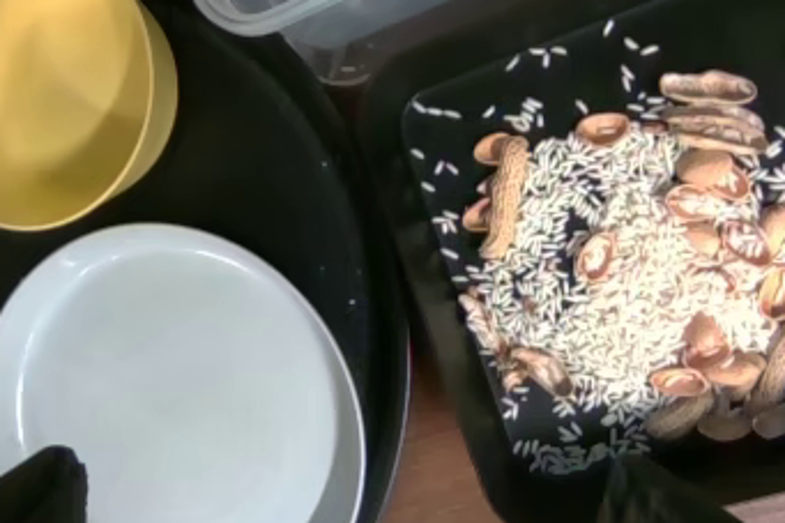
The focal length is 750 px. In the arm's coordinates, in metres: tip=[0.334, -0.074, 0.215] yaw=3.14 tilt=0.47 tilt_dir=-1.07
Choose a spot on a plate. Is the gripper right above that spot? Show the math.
Plate: at (164, 365)
Spot straight below the gripper: (467, 290)
Offset right in the picture ≈ -0.136 m
Offset up in the picture ≈ -0.039 m
Picture right, in the arm's axes = (cos(yaw), sin(yaw)) = (cos(3.14), sin(3.14)) = (-1.000, 0.002)
Picture up, in the arm's axes = (-sin(yaw), cos(yaw)) = (-0.002, -1.000)
Move = offset right × picture right + offset up × picture up = -0.136 × (-1.000, 0.002) + (-0.039) × (-0.002, -1.000) = (0.136, 0.039) m
New position = tip + move = (0.334, -0.074) + (0.136, 0.039) = (0.470, -0.035) m
Distance to move = √(0.136² + 0.039²) = 0.141 m
Lined up (within 0.02 m)? 0.141 ≥ 0.02, so no
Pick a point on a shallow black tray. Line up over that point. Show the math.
Shallow black tray: at (256, 180)
Spot straight below the gripper: (467, 290)
Offset right in the picture ≈ -0.091 m
Offset up in the picture ≈ 0.045 m
Picture right, in the arm's axes = (cos(yaw), sin(yaw)) = (cos(3.14), sin(3.14)) = (-1.000, 0.002)
Picture up, in the arm's axes = (-sin(yaw), cos(yaw)) = (-0.002, -1.000)
Move = offset right × picture right + offset up × picture up = -0.091 × (-1.000, 0.002) + 0.045 × (-0.002, -1.000) = (0.091, -0.045) m
New position = tip + move = (0.334, -0.074) + (0.091, -0.045) = (0.425, -0.119) m
Distance to move = √(0.091² + (-0.045)²) = 0.102 m
Lined up to begin with (within 0.02 m)? 0.102 ≥ 0.02, so no
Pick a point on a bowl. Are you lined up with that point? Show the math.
Bowl: at (35, 54)
Spot straight below the gripper: (467, 290)
Offset right in the picture ≈ -0.194 m
Offset up in the picture ≈ 0.102 m
Picture right, in the arm's axes = (cos(yaw), sin(yaw)) = (cos(3.14), sin(3.14)) = (-1.000, 0.002)
Picture up, in the arm's axes = (-sin(yaw), cos(yaw)) = (-0.002, -1.000)
Move = offset right × picture right + offset up × picture up = -0.194 × (-1.000, 0.002) + 0.102 × (-0.002, -1.000) = (0.194, -0.102) m
New position = tip + move = (0.334, -0.074) + (0.194, -0.102) = (0.528, -0.176) m
Distance to move = √(0.194² + (-0.102)²) = 0.219 m
Lined up (within 0.02 m)? 0.219 ≥ 0.02, so no
